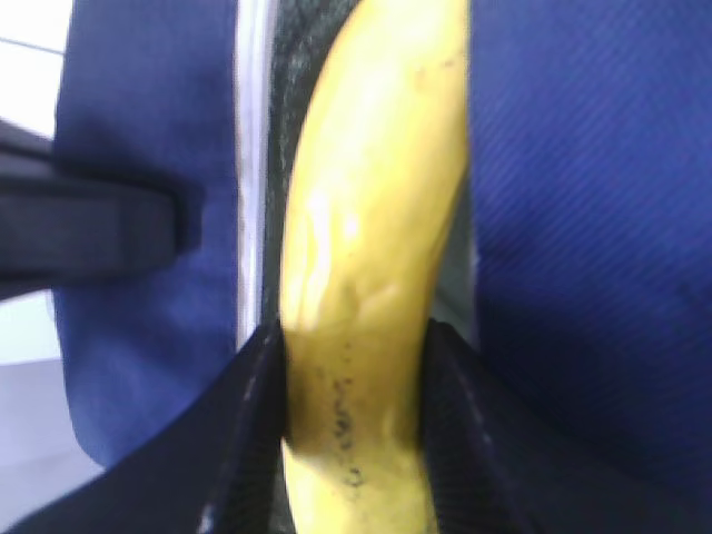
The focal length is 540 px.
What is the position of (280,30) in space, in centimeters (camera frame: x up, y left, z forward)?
(4.8, 1.7, 12.2)

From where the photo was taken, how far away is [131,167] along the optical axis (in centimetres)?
14.0

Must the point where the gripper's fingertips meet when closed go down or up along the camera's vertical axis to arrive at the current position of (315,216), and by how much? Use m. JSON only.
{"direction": "up", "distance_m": 0.031}

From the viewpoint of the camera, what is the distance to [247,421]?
8.0cm

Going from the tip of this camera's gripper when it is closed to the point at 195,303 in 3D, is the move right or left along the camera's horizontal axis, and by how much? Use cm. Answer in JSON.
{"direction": "left", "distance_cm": 4.3}

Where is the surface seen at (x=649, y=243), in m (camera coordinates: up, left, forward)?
(0.001, -0.044, 0.082)

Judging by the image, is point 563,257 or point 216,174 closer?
point 563,257

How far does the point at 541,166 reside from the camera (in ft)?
0.276

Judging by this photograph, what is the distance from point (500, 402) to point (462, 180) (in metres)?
0.037

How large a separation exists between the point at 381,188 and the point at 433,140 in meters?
0.012

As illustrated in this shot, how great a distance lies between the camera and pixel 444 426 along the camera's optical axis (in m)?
0.095

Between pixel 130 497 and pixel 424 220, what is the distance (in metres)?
0.059

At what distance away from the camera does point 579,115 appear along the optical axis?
80 millimetres

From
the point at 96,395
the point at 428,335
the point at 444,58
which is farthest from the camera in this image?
the point at 96,395

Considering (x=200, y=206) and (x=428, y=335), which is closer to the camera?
(x=428, y=335)

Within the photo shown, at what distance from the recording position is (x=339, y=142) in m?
0.091

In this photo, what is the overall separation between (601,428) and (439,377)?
2.7 cm

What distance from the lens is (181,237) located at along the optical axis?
0.472 ft

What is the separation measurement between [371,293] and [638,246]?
0.043 m

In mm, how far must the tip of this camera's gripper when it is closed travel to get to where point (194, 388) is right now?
54

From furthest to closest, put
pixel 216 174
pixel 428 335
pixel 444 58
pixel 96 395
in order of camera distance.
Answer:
pixel 96 395 → pixel 216 174 → pixel 428 335 → pixel 444 58

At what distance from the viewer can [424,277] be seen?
3.86 inches

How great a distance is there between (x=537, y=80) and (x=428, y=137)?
0.018 m

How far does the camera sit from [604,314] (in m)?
0.086

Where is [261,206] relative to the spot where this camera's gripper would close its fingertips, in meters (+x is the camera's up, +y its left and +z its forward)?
(0.035, 0.023, 0.013)

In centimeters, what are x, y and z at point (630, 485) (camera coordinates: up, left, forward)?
(-2.8, -3.1, 6.4)

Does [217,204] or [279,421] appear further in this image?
[217,204]
